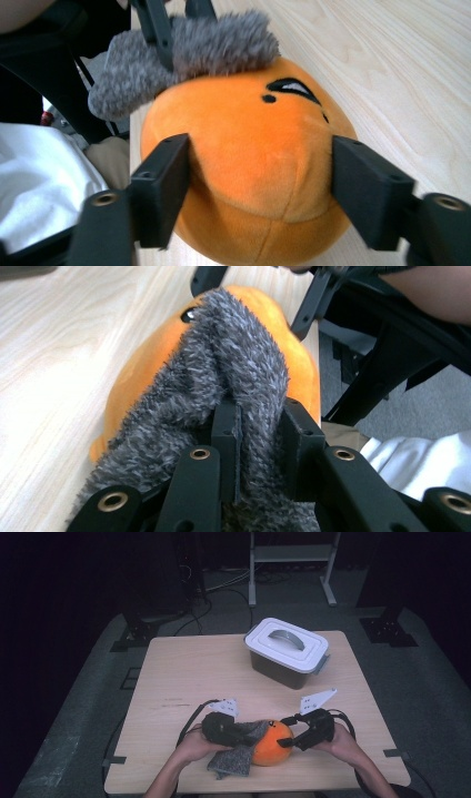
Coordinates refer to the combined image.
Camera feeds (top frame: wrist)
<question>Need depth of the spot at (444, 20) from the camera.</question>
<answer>I'd say 25.1 cm.</answer>
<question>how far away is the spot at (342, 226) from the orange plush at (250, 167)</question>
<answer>It comes to 4.4 cm.</answer>
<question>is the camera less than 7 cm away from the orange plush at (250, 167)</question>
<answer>no</answer>
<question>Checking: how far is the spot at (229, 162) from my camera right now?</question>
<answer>Roughly 10.0 cm.</answer>
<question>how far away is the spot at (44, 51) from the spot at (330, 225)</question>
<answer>It comes to 42.0 cm.</answer>
